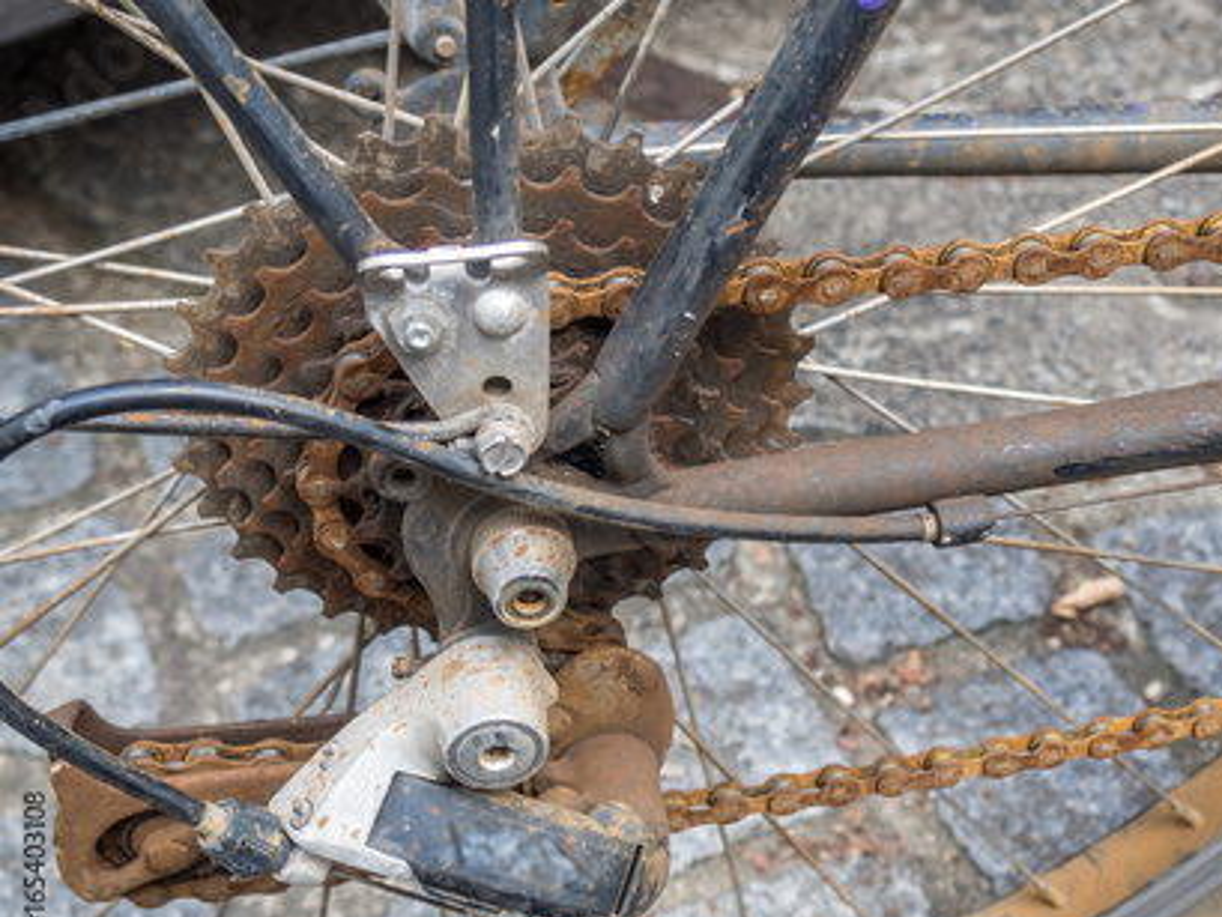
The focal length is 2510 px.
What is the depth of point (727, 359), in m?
0.50
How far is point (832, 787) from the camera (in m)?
0.54
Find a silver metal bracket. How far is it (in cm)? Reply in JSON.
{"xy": [425, 745], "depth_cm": 45.8}
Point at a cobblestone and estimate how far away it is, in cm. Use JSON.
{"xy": [1035, 793], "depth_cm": 66.1}
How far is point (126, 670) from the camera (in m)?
0.68
